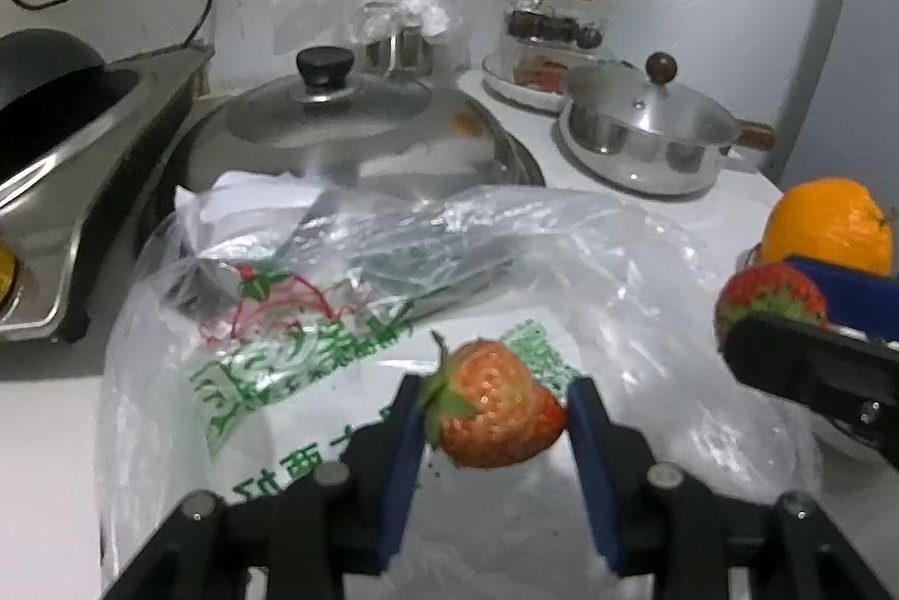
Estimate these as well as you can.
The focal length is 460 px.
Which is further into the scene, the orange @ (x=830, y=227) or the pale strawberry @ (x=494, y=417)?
The more distant is the orange.

